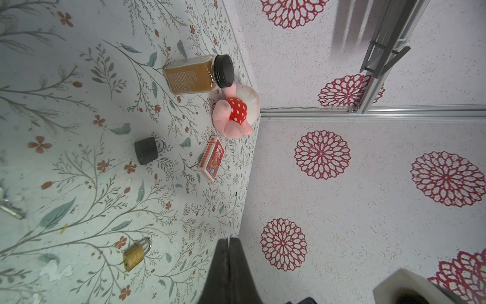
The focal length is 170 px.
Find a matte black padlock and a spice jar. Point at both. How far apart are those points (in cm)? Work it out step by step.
Matte black padlock: at (145, 146), depth ≈ 24.3 cm
Spice jar: at (193, 75), depth ≈ 25.2 cm
Offset across the image ≈ 11.8 cm
Depth offset = 25.2 - 24.3 = 0.9 cm
Distance = sqrt(offset across the image^2 + depth offset^2) = sqrt(11.8^2 + 0.9^2) = 11.8 cm
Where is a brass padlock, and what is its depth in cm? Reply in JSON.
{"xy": [134, 255], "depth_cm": 24.1}
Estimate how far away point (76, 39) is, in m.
0.17
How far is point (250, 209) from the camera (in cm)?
74.7
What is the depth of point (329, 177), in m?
0.67
